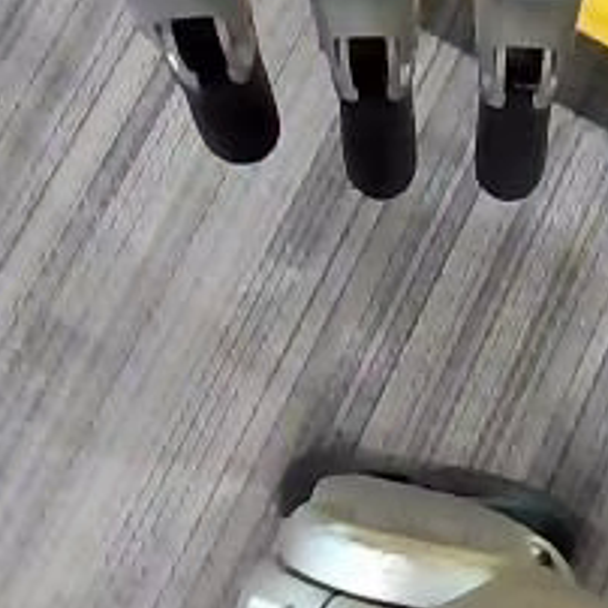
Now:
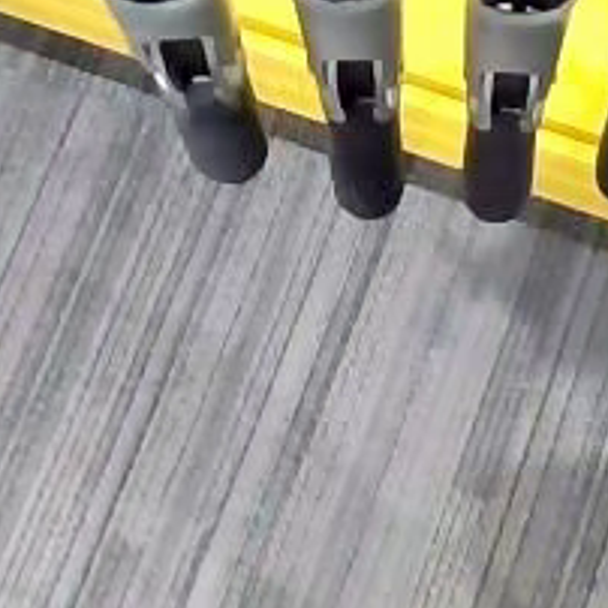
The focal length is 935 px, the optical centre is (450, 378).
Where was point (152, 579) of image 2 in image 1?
out of view
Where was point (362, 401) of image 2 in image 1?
[185, 154]
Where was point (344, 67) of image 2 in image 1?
on the gripper
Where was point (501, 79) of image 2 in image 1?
on the gripper
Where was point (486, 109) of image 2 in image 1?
on the gripper
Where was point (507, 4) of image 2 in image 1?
on the gripper
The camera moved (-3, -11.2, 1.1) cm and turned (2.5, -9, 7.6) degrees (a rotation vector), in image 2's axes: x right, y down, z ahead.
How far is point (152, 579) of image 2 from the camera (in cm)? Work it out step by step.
Match in image 1: out of view, so can't triangulate
Depth ≈ 59.4 cm
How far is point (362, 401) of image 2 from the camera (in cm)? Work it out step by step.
Match in image 1: (185, 154)
Lens distortion: small
With the camera's turn undone = (185, 154) rotated by (-2.5, 9, -7.6) degrees = (316, 229)
Shift in y = 229 − 401 = -172 px
Pixels from centre = 229 − 378 = -149 px
Depth = (focal length × move down − pixels from centre × move ahead) / shift = (935 × (-11.2) − (-149) × 1.1) / (-172) = (-10472 − (-163.9)) / (-172) = -10308.1 / (-172) = 59.9 cm
